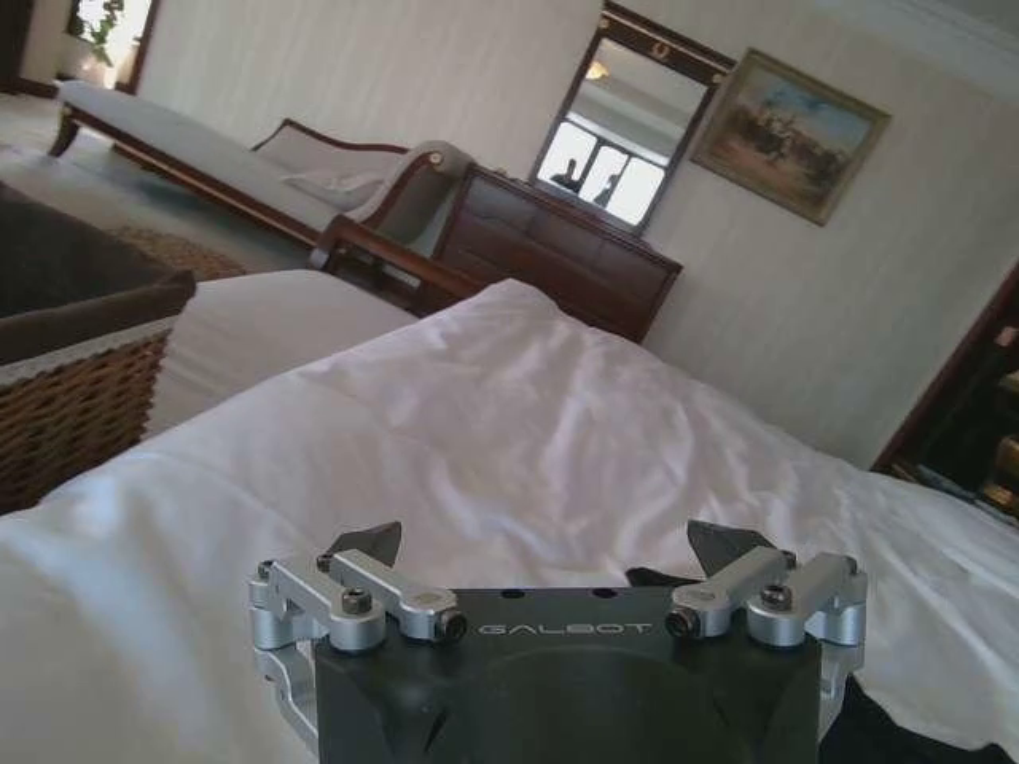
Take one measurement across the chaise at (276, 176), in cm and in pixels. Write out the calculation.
True size ≈ 186.0 cm
Edge pixels: (57, 140), (440, 203)
Size in pixels = √((440 - 57)² + (203 - 140)²) = 388 px
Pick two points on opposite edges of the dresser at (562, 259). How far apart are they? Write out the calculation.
True size ≈ 111.4 cm
Edge pixels: (452, 208), (660, 304)
Size in pixels = √((660 - 452)² + (304 - 208)²) = 229 px
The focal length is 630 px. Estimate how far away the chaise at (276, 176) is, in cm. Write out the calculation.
Distance from the camera = focal length × true size / size in pixels = 630 × 186.0 / 388 = 302.0 cm
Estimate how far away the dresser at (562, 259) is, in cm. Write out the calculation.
Distance from the camera = focal length × true size / size in pixels = 630 × 111.4 / 229 = 306.5 cm
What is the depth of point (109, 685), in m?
0.223
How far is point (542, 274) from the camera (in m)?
3.078
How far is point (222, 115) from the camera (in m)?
3.565
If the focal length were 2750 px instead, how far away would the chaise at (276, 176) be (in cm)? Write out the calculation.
Distance from the camera = focal length × true size / size in pixels = 2750 × 186.0 / 388 = 1318.3 cm
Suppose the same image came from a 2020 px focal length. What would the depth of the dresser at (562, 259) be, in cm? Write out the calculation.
Distance from the camera = focal length × true size / size in pixels = 2020 × 111.4 / 229 = 982.7 cm
